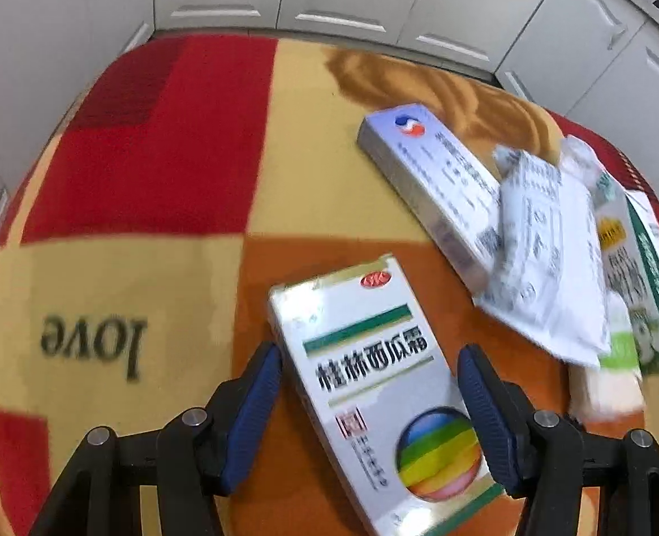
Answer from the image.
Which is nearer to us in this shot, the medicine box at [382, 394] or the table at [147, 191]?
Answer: Looks like the medicine box.
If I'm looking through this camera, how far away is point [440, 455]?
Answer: I'd say 10.2 cm.
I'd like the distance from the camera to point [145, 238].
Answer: Roughly 14.1 cm.
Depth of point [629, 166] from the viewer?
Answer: Approximately 28.2 cm.
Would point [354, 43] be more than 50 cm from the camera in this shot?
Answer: Yes
